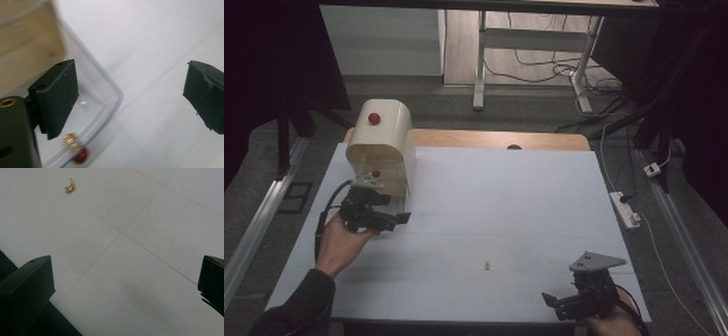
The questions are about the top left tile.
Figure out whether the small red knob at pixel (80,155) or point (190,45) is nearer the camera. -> The small red knob at pixel (80,155)
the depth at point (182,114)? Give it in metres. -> Approximately 0.197 m
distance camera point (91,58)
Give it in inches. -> Approximately 8.6 in
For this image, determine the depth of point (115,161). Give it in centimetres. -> Approximately 16.8 cm
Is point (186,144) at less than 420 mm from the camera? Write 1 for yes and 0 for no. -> 1
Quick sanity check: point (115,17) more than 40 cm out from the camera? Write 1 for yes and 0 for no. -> 0
